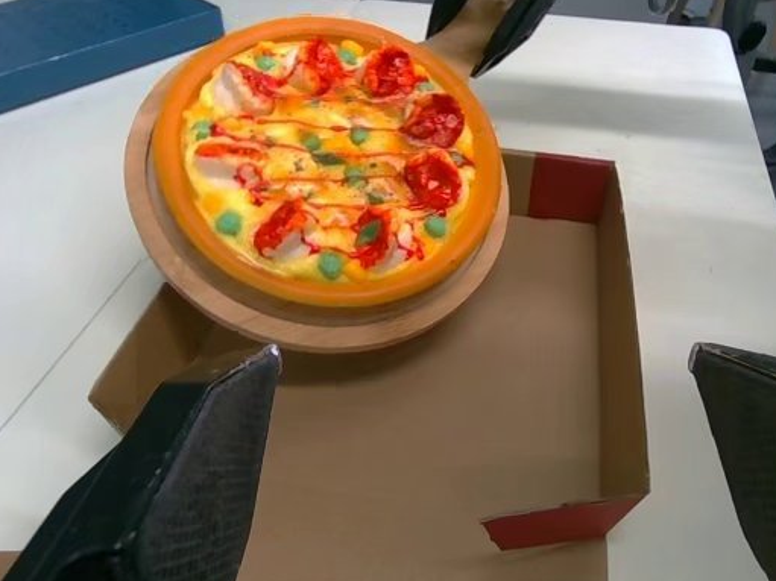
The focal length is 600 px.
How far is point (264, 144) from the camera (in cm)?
27.9
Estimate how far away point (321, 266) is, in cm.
24.8
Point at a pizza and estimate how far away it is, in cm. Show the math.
Location: (330, 158)
Edges: (184, 181), (493, 153)
Span in the image = √((493 - 184)² + (181 - 153)²) = 310 px
Actual span ≈ 14.7 cm
Distance from the camera = focal length × actual span / span in the image = 600 × 14.7 / 310 = 28.5 cm
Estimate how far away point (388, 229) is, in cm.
26.5
